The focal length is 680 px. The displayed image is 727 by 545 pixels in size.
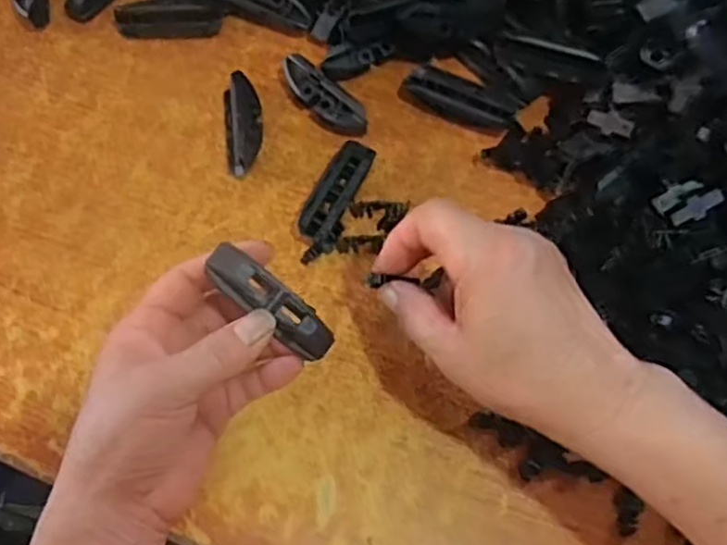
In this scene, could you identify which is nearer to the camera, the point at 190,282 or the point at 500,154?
the point at 190,282

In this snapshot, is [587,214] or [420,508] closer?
[420,508]

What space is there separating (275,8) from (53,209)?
204 millimetres

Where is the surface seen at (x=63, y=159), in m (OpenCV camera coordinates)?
(-0.197, -0.074, 0.426)

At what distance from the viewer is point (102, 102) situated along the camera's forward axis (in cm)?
44.7

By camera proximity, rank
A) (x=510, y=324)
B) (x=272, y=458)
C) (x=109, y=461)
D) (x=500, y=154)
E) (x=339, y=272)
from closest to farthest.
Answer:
(x=109, y=461)
(x=510, y=324)
(x=272, y=458)
(x=339, y=272)
(x=500, y=154)

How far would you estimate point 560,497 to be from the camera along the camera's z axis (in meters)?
0.39

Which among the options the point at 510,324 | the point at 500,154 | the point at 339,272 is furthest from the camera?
the point at 500,154

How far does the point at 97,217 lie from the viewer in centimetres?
41.3

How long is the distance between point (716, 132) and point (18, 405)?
15.99 inches

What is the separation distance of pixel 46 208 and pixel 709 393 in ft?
1.30

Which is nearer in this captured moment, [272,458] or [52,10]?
[272,458]

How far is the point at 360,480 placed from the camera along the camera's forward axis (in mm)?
372

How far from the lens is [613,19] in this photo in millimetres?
467

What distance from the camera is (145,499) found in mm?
292

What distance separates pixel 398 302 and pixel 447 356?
0.146 feet

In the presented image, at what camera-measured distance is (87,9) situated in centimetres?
46.5

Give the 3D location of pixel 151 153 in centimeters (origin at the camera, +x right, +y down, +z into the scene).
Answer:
(-14.0, -7.8, 43.5)

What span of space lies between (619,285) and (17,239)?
0.36 metres

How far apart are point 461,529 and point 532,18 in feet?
1.07

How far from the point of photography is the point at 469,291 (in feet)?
1.04

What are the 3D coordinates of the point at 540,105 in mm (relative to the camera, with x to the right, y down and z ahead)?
(114, -111, 495)

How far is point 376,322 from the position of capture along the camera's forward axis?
41.1 centimetres
